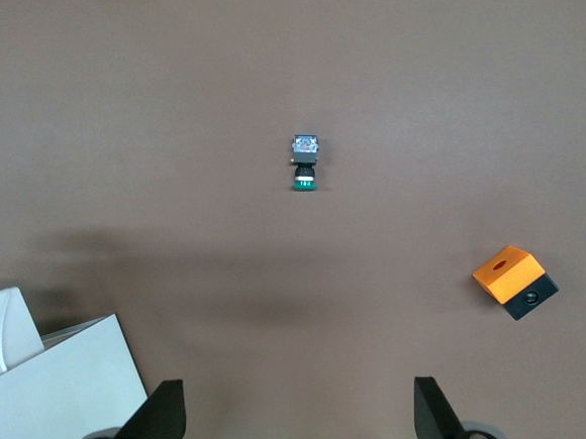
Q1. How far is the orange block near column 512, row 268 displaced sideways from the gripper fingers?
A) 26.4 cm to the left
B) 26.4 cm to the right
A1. B) 26.4 cm to the right

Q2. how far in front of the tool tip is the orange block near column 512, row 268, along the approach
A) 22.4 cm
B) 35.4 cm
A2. B) 35.4 cm

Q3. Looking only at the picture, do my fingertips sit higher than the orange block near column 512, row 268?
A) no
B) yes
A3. A) no

